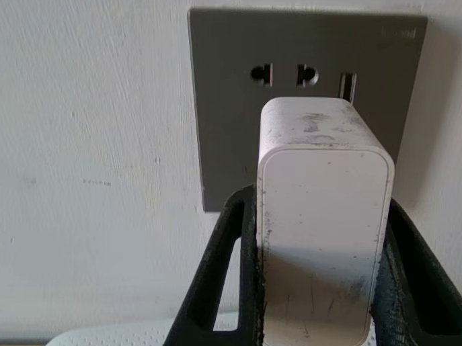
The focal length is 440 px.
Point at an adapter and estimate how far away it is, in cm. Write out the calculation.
Location: (323, 193)
Edges: (257, 224), (384, 232)
Size in pixels = sqrt((384 - 257)^2 + (232 - 224)^2) = 127 px
Actual size: about 2.9 cm
Distance = focal length * actual size / size in pixels = 440 * 2.9 / 127 = 10.0 cm
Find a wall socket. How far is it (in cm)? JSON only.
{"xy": [234, 106], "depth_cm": 18.0}
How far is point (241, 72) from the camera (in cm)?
17.2
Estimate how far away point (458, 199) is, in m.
0.22
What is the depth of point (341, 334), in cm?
11.5
